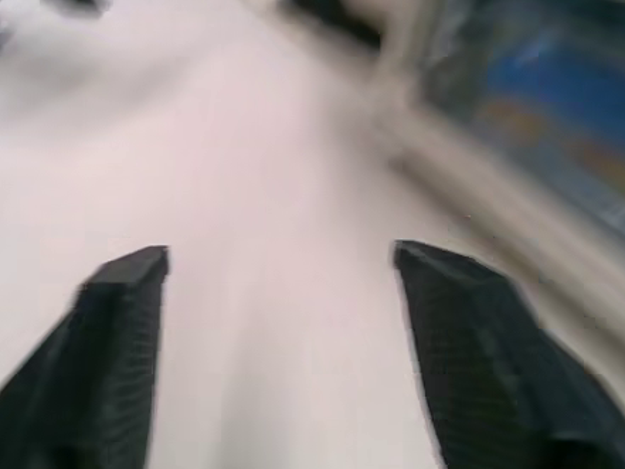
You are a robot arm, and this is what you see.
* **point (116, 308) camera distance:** 0.069m
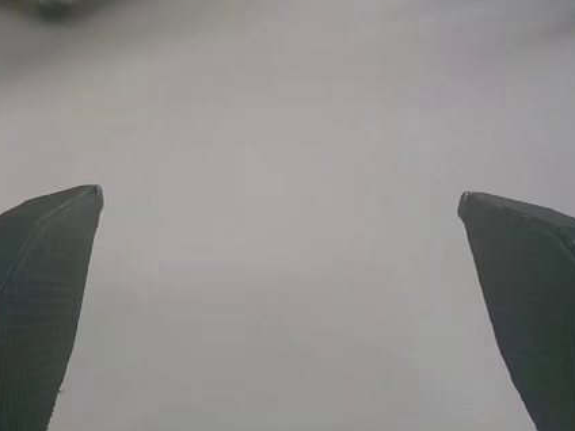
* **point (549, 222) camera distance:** 0.080m
